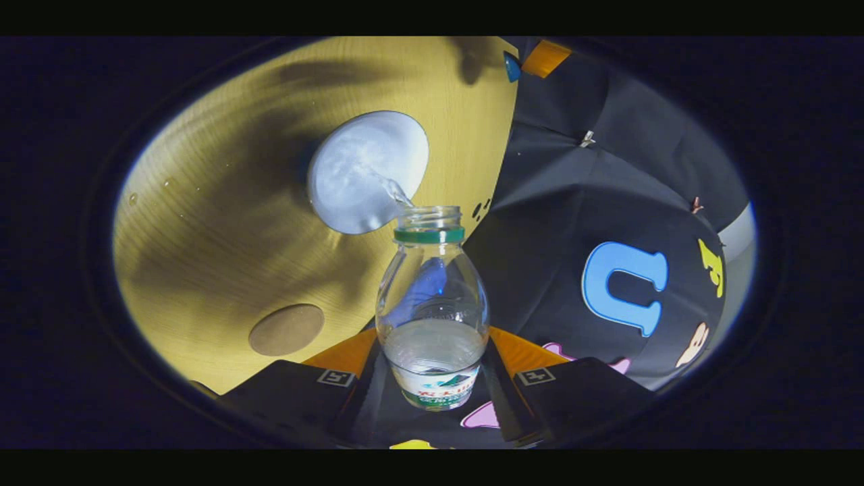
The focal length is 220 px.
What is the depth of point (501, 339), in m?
0.119
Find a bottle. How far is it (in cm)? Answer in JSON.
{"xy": [433, 308], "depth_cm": 10.1}
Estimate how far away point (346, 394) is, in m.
0.064
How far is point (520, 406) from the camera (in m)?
0.062
